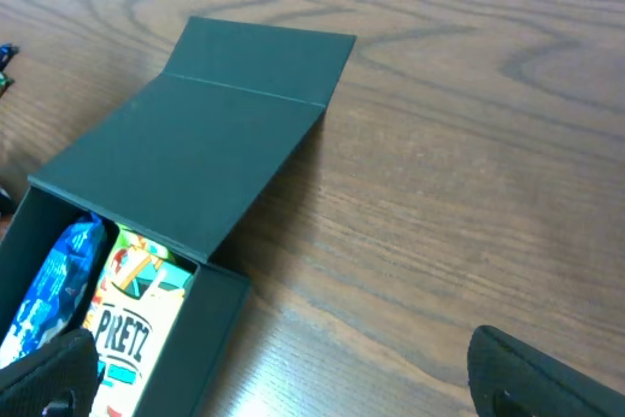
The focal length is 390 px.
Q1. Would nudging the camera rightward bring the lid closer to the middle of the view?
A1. No

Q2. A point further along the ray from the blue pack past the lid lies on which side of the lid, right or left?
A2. Right

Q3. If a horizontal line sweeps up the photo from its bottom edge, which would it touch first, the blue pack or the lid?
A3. The blue pack

